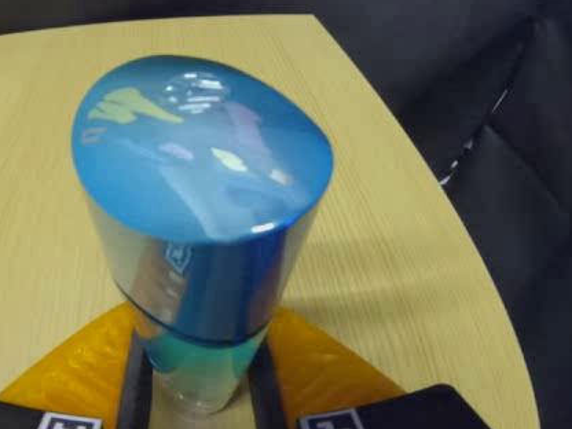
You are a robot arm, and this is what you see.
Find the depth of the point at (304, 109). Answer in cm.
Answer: Roughly 34.3 cm from the viewpoint.
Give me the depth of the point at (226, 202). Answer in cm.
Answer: The depth is 6.2 cm.
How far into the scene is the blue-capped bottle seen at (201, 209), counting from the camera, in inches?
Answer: Roughly 2.4 in from the viewpoint.
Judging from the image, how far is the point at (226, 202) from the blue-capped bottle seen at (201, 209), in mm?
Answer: Approximately 4 mm.
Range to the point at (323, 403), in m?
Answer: 0.100 m from the camera.
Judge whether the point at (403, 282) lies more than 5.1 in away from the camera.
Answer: yes
